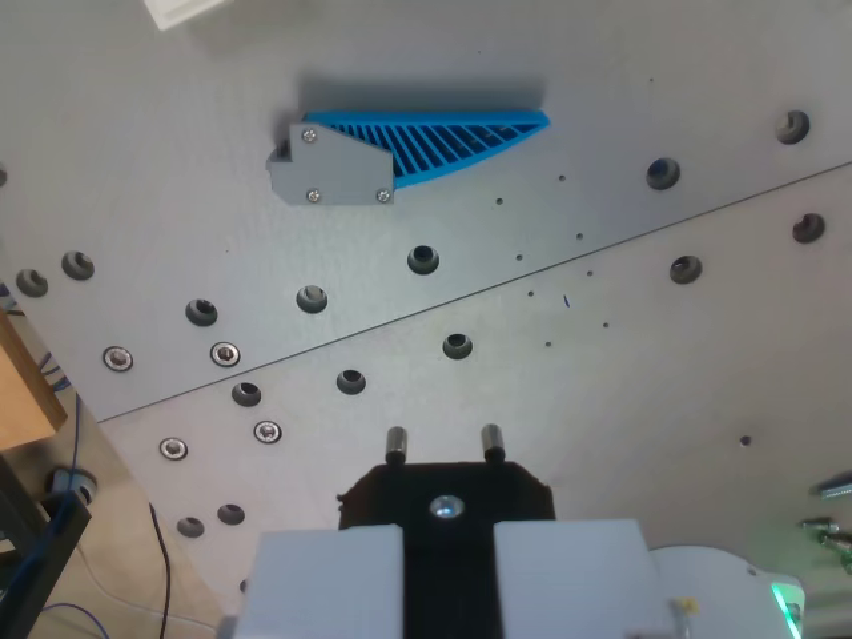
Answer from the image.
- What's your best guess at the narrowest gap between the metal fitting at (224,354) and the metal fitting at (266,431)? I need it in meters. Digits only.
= 0.04
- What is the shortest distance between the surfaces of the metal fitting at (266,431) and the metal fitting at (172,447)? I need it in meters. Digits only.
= 0.05
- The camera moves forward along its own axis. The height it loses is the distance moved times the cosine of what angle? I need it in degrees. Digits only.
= 26
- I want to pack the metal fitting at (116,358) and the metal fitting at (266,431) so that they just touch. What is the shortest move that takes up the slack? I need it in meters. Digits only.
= 0.08
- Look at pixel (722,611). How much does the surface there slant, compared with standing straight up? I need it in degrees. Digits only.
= 81
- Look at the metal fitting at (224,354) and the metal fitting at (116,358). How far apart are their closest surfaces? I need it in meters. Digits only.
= 0.05
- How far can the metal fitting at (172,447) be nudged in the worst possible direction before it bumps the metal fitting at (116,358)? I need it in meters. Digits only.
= 0.05
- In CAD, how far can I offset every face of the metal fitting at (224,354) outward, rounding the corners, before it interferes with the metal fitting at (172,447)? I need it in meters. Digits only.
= 0.06
